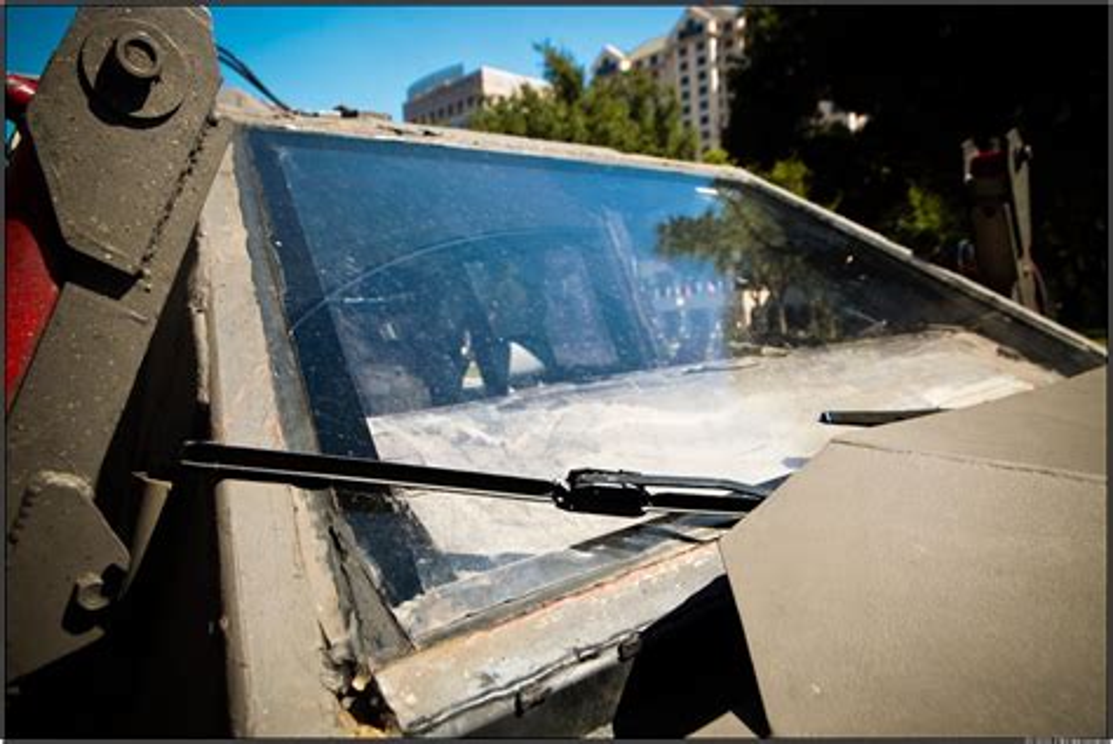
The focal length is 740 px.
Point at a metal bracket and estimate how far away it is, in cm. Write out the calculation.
Location: (123, 125)
Endpoints: (95, 259), (149, 8)
Span in pixels = √((149 − 95)² + (259 − 8)²) = 257 px
Physical span ≈ 21.9 cm
Distance from the camera = focal length × physical span ÷ span in pixels = 740 × 21.9 ÷ 257 = 63.1 cm
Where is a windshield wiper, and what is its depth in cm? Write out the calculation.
Location: (480, 484)
Endpoints: (179, 461), (761, 498)
Span in pixels = √((761 − 179)² + (498 − 461)²) = 583 px
Physical span ≈ 52.6 cm
Distance from the camera = focal length × physical span ÷ span in pixels = 740 × 52.6 ÷ 583 = 66.8 cm
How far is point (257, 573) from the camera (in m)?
0.575
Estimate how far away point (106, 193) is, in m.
0.629
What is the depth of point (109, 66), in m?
0.627
